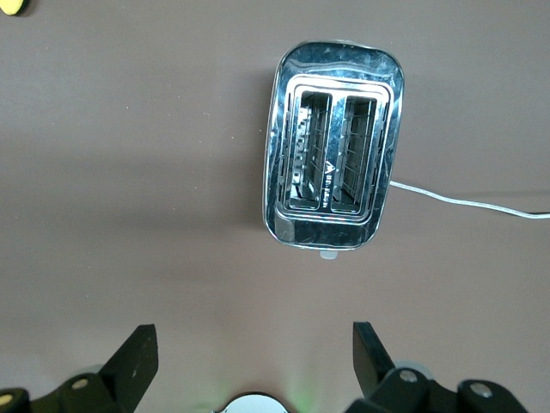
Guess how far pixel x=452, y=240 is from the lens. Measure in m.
0.616m.
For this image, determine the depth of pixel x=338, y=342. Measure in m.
0.672m.
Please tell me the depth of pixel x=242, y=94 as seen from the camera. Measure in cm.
54.9cm.
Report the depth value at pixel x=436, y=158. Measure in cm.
57.8cm.
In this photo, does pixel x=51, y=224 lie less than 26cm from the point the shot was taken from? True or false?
False.
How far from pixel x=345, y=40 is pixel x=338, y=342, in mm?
561mm.
